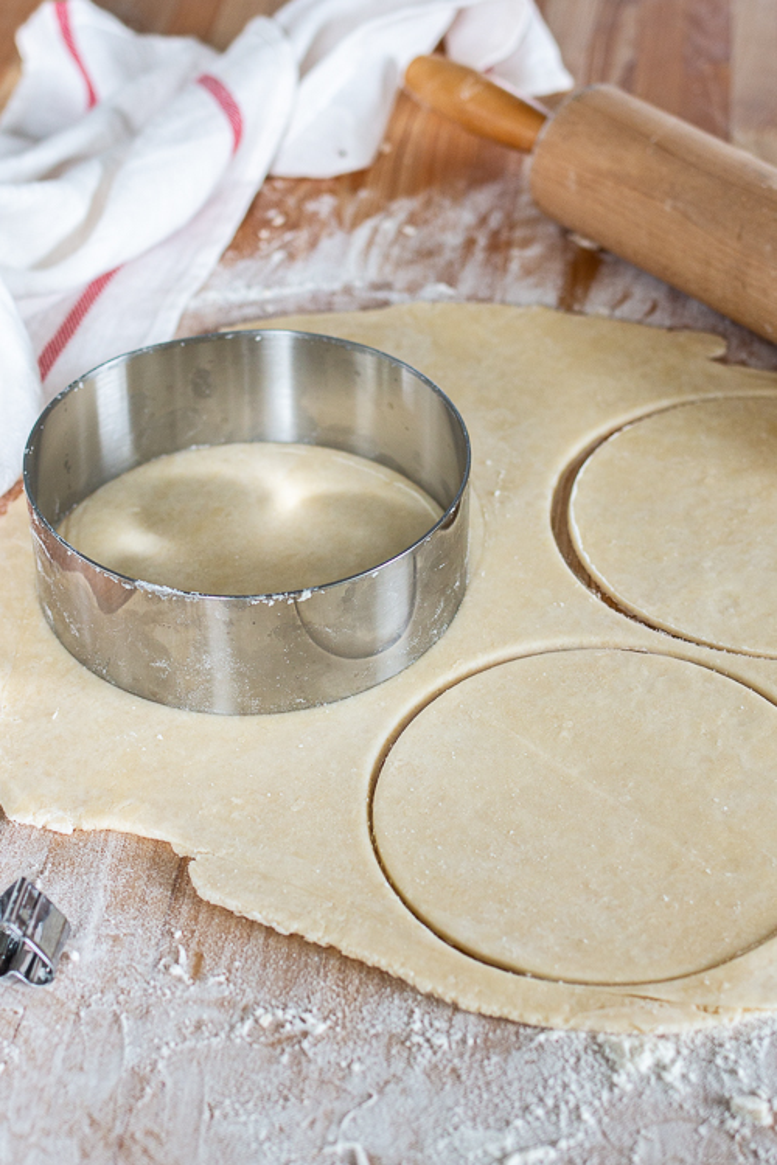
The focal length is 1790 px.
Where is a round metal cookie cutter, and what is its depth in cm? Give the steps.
Location: (249, 625)
Edges: (31, 528), (466, 510)
Size in the image = √((466 - 31)² + (528 - 510)²) = 435 px
Real size ≈ 11.7 cm
Distance from the camera = focal length × real size / size in the image = 1790 × 11.7 / 435 = 48.1 cm
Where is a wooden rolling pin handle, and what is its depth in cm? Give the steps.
Location: (474, 101)
Edges: (407, 67), (536, 134)
Size in the image = √((536 - 407)² + (134 - 67)²) = 145 px
Real size ≈ 5.3 cm
Distance from the camera = focal length × real size / size in the image = 1790 × 5.3 / 145 = 65.4 cm
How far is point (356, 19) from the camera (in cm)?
68.3
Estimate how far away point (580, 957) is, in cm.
42.4
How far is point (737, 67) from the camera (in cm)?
75.4
